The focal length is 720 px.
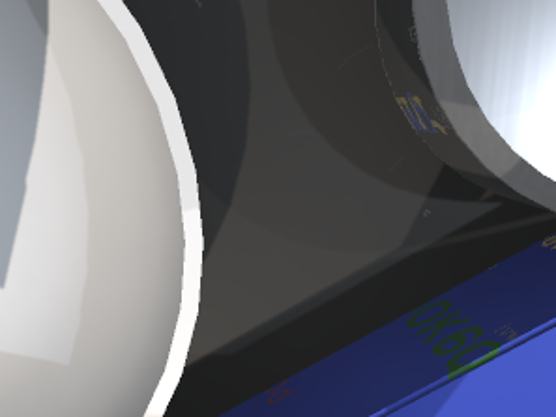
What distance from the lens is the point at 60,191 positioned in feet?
0.480

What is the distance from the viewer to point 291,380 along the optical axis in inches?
6.30

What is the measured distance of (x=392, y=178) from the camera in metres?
0.158

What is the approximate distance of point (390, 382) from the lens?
5.37 inches

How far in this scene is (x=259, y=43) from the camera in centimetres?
15.1

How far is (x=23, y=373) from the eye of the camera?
148 millimetres

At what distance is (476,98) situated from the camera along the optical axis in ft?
0.399

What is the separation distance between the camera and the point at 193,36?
0.492ft

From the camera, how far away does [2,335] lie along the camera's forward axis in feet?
0.493
